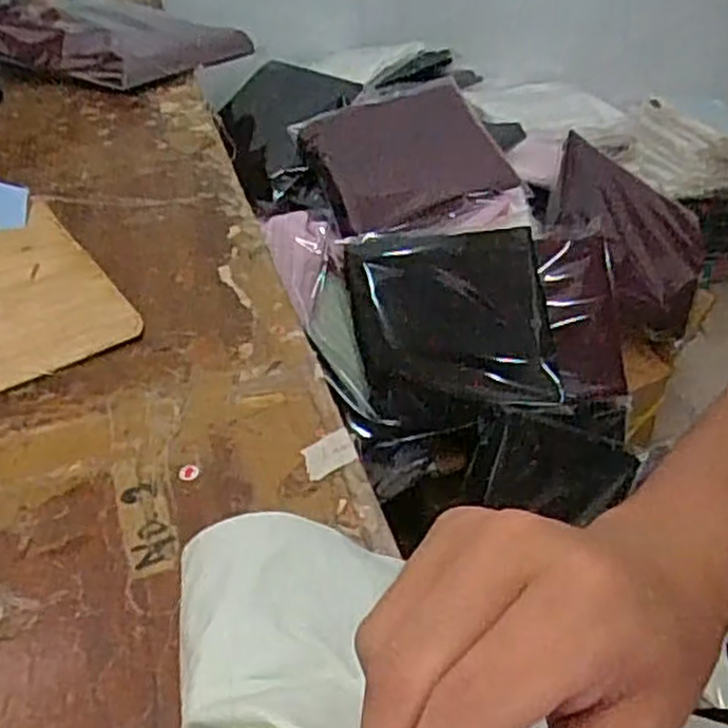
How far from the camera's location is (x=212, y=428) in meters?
0.43

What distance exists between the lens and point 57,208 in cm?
64.8

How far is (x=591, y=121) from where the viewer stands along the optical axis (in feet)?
5.02

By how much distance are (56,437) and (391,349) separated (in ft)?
2.21

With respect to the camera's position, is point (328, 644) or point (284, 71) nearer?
point (328, 644)

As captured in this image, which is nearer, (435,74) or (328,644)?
(328,644)

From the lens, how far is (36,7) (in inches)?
37.33

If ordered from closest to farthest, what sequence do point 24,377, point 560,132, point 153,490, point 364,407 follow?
point 153,490
point 24,377
point 364,407
point 560,132

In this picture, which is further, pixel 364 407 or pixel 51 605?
pixel 364 407

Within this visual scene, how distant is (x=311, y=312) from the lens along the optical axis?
112.4 cm

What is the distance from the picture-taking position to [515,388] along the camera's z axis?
1032 millimetres

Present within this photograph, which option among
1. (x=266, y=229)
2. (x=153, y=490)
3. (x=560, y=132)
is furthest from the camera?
(x=560, y=132)

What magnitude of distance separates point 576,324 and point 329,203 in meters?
0.41

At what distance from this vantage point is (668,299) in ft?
3.92

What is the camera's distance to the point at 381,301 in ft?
3.55

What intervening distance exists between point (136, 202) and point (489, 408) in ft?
1.83

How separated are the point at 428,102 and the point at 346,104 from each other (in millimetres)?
131

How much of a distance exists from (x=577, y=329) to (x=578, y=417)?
0.13 m

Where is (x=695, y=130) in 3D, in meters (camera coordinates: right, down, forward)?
(0.707, -0.498, 1.649)

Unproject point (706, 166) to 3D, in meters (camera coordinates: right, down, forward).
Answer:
(0.699, -0.404, 1.580)

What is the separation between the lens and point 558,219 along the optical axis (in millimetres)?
1116

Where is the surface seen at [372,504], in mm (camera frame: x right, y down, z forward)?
(4, 70, 385)

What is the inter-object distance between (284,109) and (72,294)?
88.7 cm
